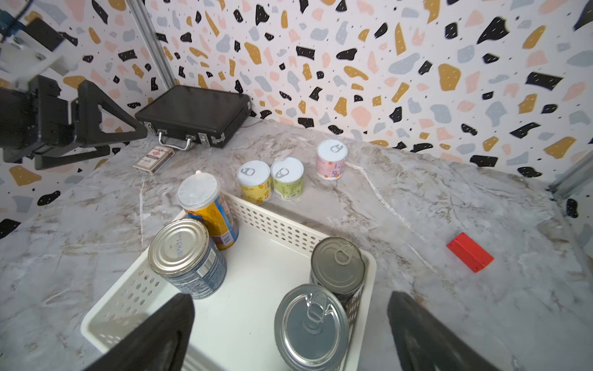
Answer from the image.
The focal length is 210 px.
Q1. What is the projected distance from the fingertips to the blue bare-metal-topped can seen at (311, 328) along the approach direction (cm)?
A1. About 8.3 centimeters along the axis.

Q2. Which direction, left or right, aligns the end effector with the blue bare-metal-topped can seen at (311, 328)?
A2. I'm going with right.

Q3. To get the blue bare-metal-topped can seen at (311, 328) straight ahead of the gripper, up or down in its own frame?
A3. It's down in the gripper's frame.

